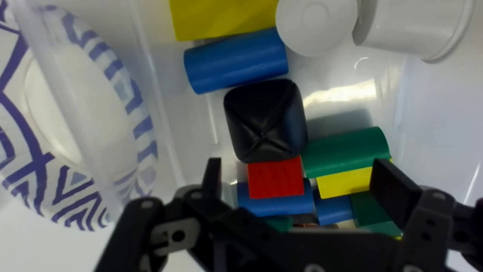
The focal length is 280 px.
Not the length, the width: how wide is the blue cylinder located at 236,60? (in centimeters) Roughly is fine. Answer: 3
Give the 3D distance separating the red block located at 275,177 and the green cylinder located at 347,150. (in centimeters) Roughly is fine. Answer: 6
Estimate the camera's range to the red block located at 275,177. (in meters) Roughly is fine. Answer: 0.21
